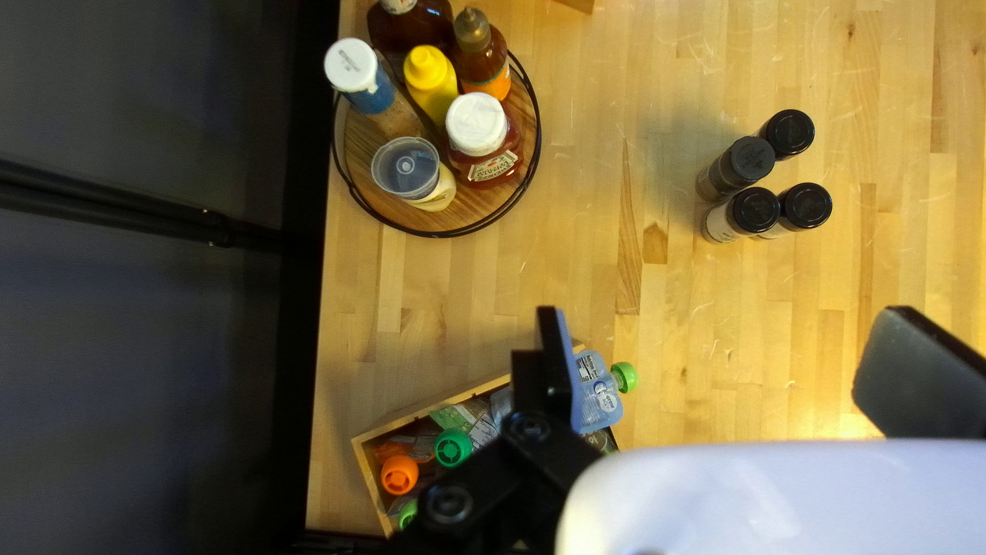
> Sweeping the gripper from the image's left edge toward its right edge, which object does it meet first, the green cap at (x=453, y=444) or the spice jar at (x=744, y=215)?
The green cap.
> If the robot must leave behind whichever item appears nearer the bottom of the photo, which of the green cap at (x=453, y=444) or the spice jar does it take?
The spice jar.
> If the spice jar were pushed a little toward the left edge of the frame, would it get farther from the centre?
No.
